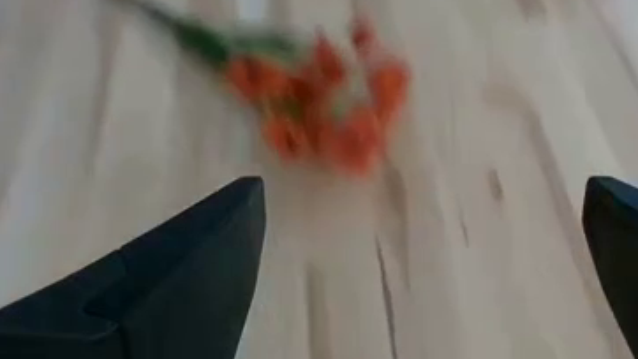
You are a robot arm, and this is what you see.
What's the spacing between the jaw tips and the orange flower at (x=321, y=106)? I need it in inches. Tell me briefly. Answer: approx 10.5in
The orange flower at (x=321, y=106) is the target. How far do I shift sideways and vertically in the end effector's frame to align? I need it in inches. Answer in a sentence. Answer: It's 2.0in left and 2.9in down in the gripper's frame.
